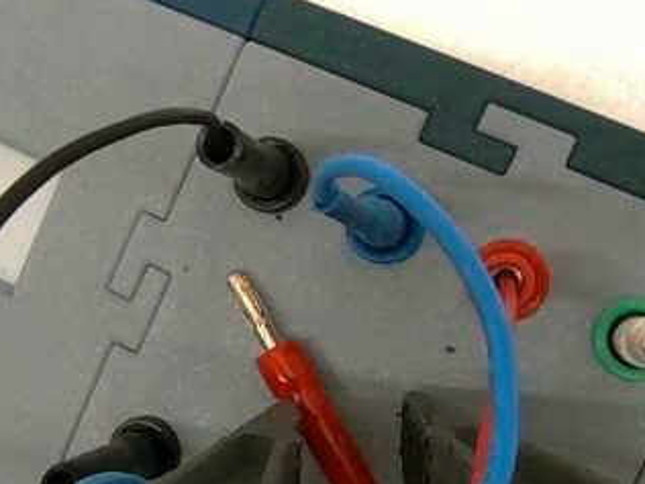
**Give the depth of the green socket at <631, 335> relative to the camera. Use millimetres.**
138 millimetres.

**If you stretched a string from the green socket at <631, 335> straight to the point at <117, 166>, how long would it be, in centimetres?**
Somewhere around 9.7 centimetres.

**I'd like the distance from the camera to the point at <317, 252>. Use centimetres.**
Looks like 15.6 centimetres.

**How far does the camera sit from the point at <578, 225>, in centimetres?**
The point at <578, 225> sits about 14.6 centimetres away.

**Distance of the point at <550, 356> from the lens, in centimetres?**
I'd estimate 14.6 centimetres.

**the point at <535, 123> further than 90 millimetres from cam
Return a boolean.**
True

